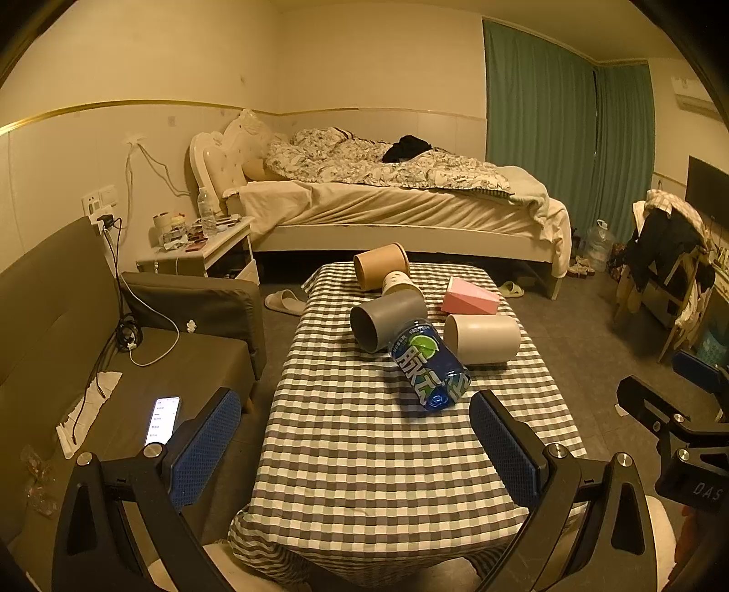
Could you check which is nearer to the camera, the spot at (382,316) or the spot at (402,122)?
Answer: The spot at (382,316)
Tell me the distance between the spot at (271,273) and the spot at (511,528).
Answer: 1.74 m
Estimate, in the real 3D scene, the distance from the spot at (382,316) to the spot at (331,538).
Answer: 0.28 m
